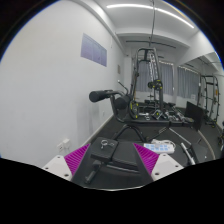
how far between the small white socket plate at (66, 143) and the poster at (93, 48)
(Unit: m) 1.537 metres
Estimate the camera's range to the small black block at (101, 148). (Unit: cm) 71.8 centimetres
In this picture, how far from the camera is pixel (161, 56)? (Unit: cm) 324.8 centimetres
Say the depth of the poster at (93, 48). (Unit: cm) 120.6 centimetres
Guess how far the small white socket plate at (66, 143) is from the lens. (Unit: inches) 35.9 inches
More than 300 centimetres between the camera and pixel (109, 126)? No
